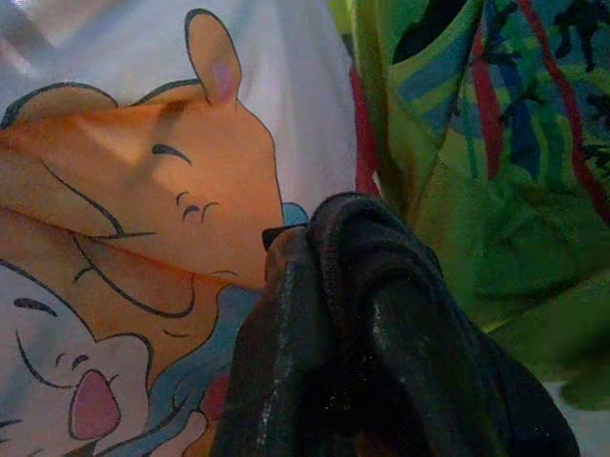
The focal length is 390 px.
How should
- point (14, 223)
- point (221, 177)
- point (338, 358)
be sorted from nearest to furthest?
point (338, 358), point (14, 223), point (221, 177)

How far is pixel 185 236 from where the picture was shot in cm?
17.2

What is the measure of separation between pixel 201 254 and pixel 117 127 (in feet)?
0.211

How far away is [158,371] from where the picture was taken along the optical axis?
16.5cm

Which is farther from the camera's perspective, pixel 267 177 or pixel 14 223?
pixel 267 177

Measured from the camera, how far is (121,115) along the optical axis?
0.493 ft

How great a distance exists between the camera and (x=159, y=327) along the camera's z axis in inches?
6.46

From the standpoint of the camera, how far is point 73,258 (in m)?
0.138

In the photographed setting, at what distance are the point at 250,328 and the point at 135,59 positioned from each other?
0.133m

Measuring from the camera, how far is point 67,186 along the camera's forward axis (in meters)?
0.135

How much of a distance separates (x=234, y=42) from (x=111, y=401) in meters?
0.172

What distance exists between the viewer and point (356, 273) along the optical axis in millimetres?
66

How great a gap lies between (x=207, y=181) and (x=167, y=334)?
0.071m

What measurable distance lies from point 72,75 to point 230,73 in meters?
0.078

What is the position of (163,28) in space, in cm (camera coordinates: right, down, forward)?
(-6.1, -8.5, 16.0)

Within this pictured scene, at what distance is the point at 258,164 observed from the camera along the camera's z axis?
205mm

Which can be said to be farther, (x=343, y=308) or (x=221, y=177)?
(x=221, y=177)

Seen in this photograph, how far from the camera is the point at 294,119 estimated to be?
9.15 inches

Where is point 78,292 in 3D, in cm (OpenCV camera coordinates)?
(-8.3, 2.3, 13.8)

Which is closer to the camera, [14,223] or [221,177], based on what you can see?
[14,223]

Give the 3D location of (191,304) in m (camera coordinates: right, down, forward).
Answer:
(-0.054, 0.034, 0.175)

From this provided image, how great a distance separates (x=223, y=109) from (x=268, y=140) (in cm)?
3.2

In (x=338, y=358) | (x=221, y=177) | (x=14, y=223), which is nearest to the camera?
(x=338, y=358)
